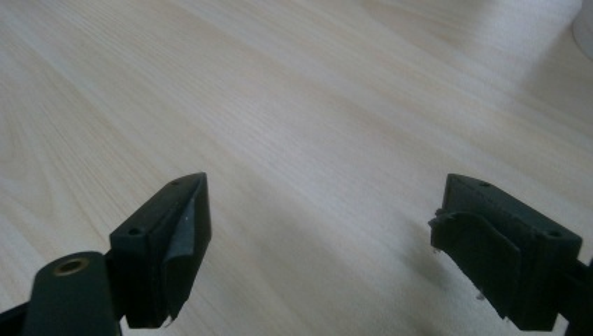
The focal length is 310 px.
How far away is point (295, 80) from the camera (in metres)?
0.164

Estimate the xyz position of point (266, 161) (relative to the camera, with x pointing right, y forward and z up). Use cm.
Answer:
(-1.4, 14.4, 0.3)

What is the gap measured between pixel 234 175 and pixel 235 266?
1.62 inches

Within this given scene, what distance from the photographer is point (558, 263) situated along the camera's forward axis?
0.062 meters

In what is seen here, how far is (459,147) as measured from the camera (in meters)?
0.136

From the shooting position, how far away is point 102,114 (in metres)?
0.168

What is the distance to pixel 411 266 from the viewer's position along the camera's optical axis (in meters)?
0.117

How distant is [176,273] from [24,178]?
0.463 feet

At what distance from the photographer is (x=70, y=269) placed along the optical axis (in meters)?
0.060

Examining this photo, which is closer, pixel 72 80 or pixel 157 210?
pixel 157 210

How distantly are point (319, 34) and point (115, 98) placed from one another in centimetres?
12.3

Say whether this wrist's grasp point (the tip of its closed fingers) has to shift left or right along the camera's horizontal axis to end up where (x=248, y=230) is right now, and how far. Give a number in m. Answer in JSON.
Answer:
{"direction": "left", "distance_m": 0.029}

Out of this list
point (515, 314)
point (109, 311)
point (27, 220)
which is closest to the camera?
point (109, 311)

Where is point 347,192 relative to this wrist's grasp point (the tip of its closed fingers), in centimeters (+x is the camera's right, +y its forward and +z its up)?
(1.4, 2.1, -0.4)

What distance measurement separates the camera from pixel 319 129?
0.148 metres

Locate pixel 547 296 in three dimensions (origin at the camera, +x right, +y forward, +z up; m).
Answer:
(0.054, 0.064, -0.027)

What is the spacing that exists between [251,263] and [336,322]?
40mm

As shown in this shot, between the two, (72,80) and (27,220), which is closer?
(27,220)

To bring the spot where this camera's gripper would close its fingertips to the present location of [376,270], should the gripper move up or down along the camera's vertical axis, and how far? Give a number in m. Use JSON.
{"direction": "down", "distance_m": 0.033}

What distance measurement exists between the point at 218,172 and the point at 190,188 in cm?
6.1

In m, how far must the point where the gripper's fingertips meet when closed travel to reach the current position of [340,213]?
0.024

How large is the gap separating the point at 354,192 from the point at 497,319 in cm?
6.8

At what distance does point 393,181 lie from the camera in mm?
133

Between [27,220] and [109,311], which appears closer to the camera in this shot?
[109,311]

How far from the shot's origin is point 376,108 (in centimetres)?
15.0

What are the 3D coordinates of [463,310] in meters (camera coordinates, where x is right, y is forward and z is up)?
(0.060, 0.109, -0.051)

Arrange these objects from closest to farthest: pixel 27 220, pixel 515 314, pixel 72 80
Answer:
pixel 515 314, pixel 27 220, pixel 72 80
